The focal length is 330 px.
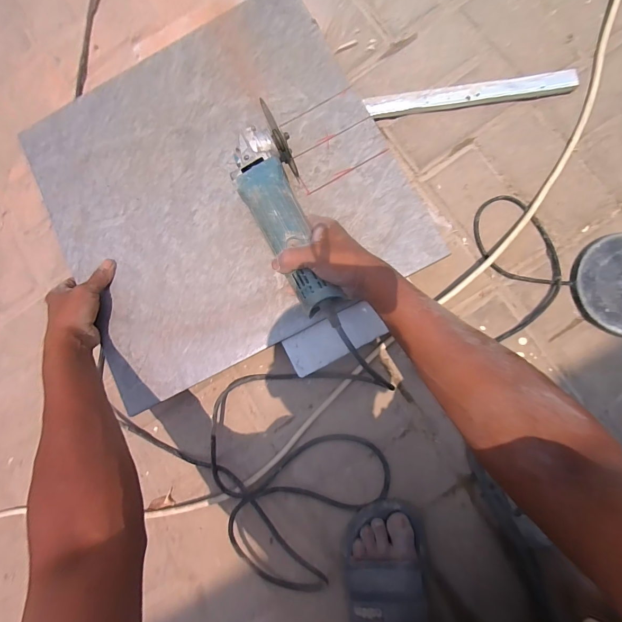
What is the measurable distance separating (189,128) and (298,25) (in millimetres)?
223

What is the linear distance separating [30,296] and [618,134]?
3.263 feet

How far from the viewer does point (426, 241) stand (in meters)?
0.449

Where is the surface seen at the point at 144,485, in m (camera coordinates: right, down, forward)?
(-0.270, 0.282, 0.529)

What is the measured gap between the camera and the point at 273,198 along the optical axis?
389 mm

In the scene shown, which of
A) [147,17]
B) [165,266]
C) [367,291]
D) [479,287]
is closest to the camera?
[367,291]

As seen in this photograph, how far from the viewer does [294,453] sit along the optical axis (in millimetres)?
512

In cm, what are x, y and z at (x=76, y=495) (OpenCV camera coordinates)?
(-21.2, 16.6, 29.2)

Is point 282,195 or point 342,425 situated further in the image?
point 342,425

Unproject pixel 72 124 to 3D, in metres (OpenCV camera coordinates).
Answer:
(-0.371, -0.290, 0.497)

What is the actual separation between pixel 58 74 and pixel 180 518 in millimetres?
815

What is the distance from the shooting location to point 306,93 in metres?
0.473

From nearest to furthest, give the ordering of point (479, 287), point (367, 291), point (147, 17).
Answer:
1. point (367, 291)
2. point (479, 287)
3. point (147, 17)

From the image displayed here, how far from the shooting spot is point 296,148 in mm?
472

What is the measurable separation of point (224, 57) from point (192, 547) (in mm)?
751

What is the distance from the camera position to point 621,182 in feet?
1.678

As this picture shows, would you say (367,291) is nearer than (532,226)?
Yes

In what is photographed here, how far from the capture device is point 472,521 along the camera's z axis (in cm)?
48.6

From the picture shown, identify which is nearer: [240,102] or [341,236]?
[341,236]

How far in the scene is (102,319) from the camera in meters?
0.471

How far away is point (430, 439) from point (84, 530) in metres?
0.440

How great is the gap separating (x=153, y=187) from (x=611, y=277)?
0.673 m

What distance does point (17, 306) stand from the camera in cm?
58.4
